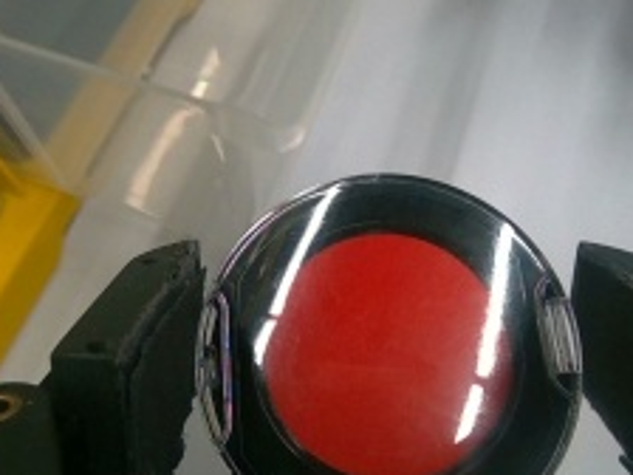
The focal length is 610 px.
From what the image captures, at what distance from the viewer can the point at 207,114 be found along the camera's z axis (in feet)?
0.425

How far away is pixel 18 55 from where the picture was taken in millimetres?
132

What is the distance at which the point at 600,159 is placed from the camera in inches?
9.68

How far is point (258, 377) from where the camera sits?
0.082 m

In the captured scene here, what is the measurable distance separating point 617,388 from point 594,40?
235 millimetres

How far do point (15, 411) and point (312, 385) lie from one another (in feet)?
0.118

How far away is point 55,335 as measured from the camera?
211 millimetres

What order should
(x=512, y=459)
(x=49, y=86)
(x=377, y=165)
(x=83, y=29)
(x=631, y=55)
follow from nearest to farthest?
(x=512, y=459) → (x=49, y=86) → (x=83, y=29) → (x=377, y=165) → (x=631, y=55)

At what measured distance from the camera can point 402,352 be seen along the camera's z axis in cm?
8.3

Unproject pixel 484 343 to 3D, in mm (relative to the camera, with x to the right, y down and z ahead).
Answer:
(23, 15, 84)

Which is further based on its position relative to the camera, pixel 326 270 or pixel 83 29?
pixel 83 29

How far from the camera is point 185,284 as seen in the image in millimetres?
87

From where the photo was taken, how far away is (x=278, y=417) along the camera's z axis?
8.1cm

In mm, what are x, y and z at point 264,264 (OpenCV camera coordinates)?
(-7, 4, 88)

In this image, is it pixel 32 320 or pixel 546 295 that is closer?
pixel 546 295

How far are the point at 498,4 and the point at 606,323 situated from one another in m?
0.237

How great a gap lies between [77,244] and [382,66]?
5.79 inches

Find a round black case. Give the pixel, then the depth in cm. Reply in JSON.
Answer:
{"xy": [391, 366], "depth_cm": 8.3}
